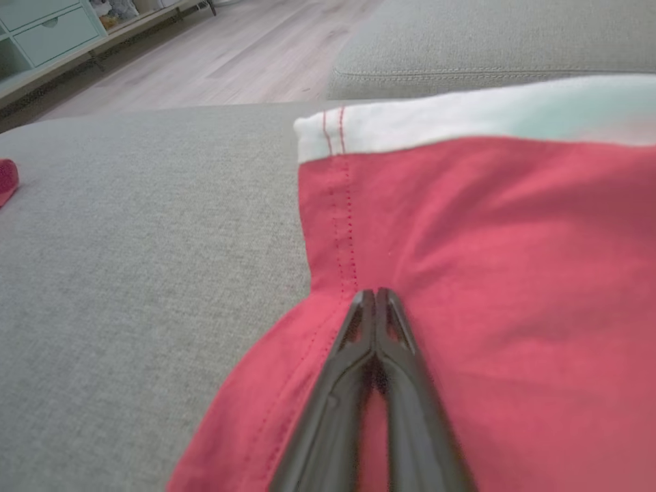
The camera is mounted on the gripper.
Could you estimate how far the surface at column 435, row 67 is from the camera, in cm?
39.0
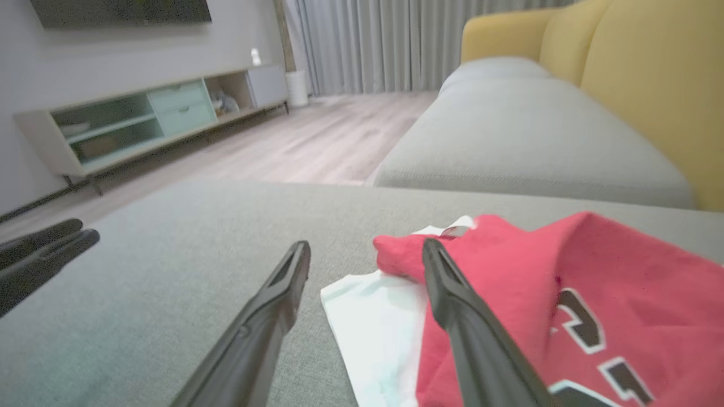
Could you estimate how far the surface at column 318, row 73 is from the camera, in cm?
360.8
